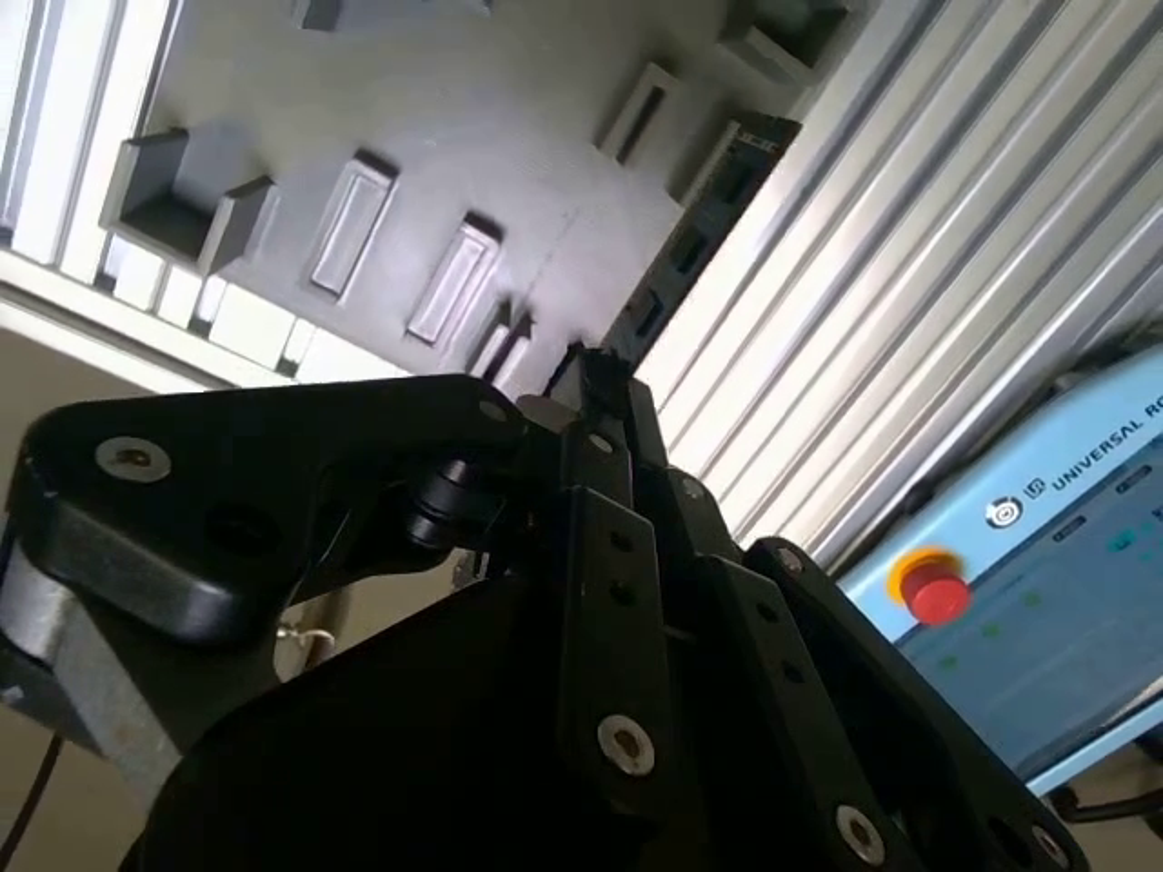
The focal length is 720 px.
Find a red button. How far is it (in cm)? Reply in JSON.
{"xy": [934, 591], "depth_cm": 33.7}
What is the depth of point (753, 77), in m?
0.27
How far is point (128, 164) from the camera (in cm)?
23.9
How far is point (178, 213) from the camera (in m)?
0.27
